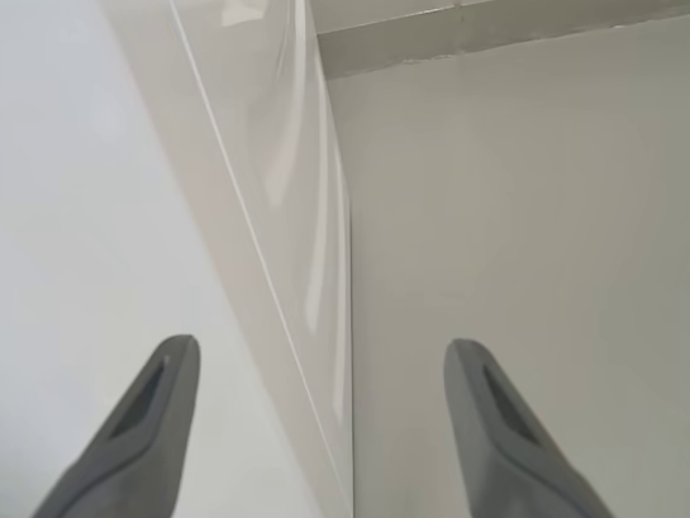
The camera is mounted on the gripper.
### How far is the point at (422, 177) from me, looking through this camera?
approx. 69.6 centimetres

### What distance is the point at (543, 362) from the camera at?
approx. 49.8 centimetres

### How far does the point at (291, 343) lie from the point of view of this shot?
approx. 28.8 centimetres

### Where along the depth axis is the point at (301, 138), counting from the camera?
approx. 39.0 centimetres

